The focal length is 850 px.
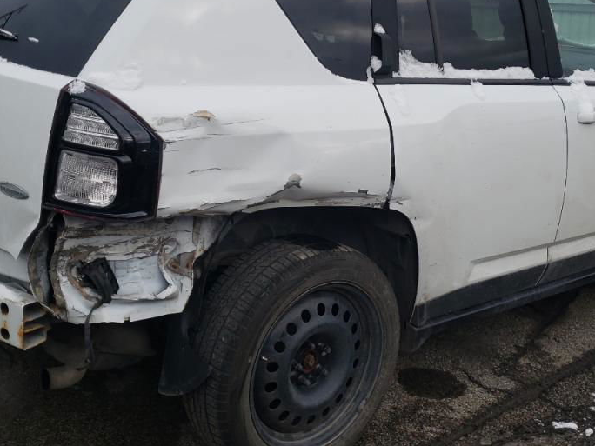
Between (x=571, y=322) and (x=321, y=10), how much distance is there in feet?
8.07

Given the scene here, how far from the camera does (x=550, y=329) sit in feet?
14.2

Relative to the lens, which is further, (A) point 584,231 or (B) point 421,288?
(A) point 584,231

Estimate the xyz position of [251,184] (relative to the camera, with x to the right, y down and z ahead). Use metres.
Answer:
(-0.14, -0.12, 2.53)

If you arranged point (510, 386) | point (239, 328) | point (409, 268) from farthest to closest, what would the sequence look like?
point (510, 386)
point (409, 268)
point (239, 328)

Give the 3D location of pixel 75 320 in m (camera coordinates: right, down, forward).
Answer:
(-0.62, 0.27, 2.42)

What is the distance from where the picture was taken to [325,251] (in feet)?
9.08

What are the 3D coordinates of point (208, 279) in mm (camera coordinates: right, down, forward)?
(-285, 179, 2755)

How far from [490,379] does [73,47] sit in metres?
2.30

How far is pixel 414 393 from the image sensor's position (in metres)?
3.60

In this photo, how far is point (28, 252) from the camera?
250cm

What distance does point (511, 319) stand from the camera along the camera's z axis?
443cm

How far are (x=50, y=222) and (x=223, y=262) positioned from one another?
0.57m

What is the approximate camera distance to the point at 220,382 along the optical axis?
2.60 metres

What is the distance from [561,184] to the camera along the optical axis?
11.3 feet

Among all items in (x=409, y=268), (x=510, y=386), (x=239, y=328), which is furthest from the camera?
(x=510, y=386)

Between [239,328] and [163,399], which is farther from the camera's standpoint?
[163,399]

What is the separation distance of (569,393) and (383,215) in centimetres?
134

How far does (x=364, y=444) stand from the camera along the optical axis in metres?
3.19

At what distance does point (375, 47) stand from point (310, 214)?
24.8 inches

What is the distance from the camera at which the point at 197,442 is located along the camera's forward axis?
3.17 metres

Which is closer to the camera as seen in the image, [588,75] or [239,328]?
[239,328]

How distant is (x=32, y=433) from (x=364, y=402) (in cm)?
121
